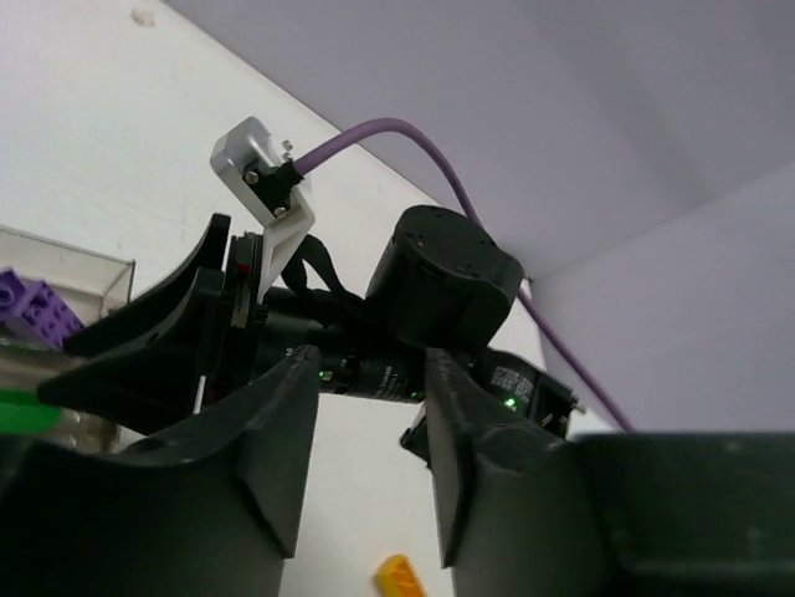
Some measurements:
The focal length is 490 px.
Suppose a cable pulls the yellow brick at x=395, y=577 and the purple lego at x=37, y=314 toward the lens at the same speed. Does the purple lego at x=37, y=314 arrive first?
1. yes
2. no
1.

If the yellow brick at x=395, y=577 is struck on the side facing toward the purple lego at x=37, y=314, which way does it get knocked from the camera's view, left or right?
1. right
2. left
1.

Suppose the photo fades out column by column, beginning on the right. Is the purple lego at x=37, y=314 gone before the middle of the picture?
1. yes
2. no
2.

